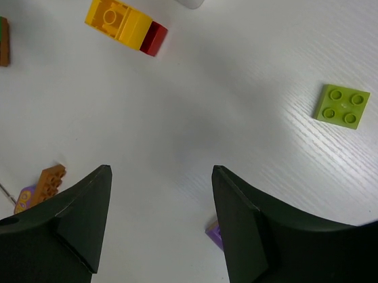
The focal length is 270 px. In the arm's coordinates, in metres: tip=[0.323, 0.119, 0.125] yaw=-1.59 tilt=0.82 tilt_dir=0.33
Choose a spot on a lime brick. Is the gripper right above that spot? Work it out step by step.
Lime brick: at (342, 103)
Where the gripper would land: (208, 141)
Error right in the image ~ 0.116 m
Error up in the image ~ 0.039 m
Image right, in the arm's axes = (cos(yaw), sin(yaw)) = (cos(-1.59), sin(-1.59)) = (-0.019, -1.000)
Image up, in the arm's axes = (-sin(yaw), cos(yaw)) = (1.000, -0.019)
Move = error right * image right + error up * image up = 0.116 * (-0.019, -1.000) + 0.039 * (1.000, -0.019) = (0.037, -0.117) m
Target = tip + move = (0.323, 0.119) + (0.037, -0.117) = (0.360, 0.002) m
Length of the move = sqrt(0.037**2 + (-0.117)**2) = 0.123 m
Lined up (within 0.02 m)? 0.123 >= 0.02, so no
